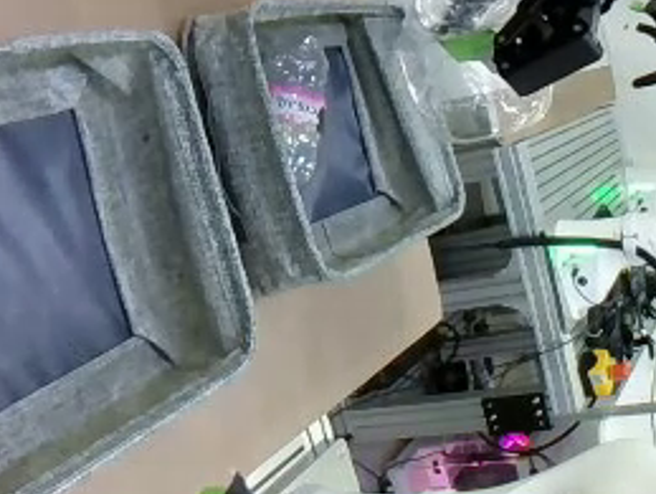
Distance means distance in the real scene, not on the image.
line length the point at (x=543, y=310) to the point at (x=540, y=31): 135.2cm.
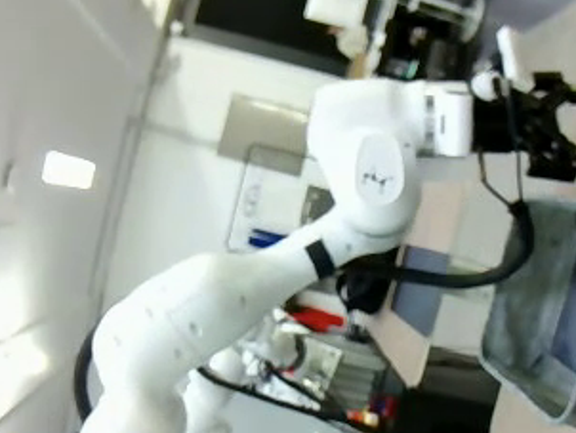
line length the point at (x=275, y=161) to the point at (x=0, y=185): 249.9cm.
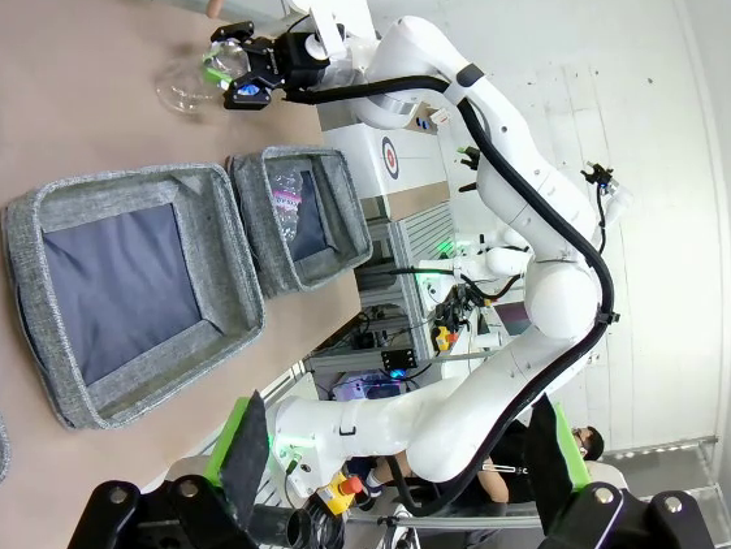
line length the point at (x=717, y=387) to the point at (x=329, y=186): 294.5cm.
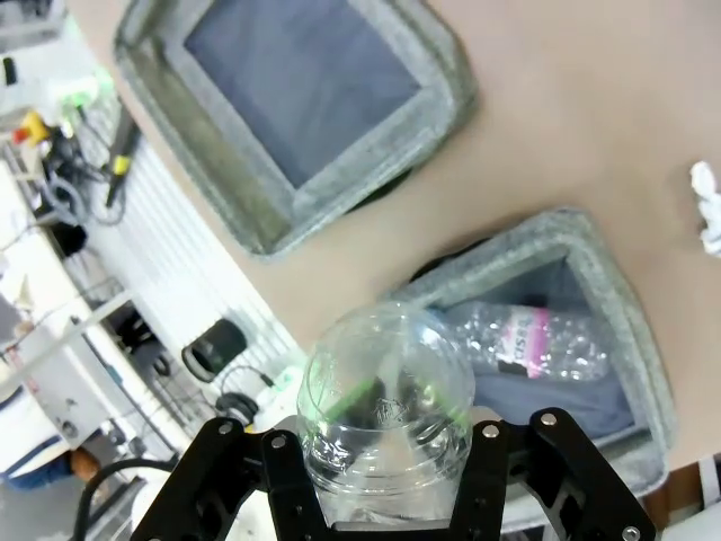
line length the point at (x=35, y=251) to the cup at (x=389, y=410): 110.1cm.
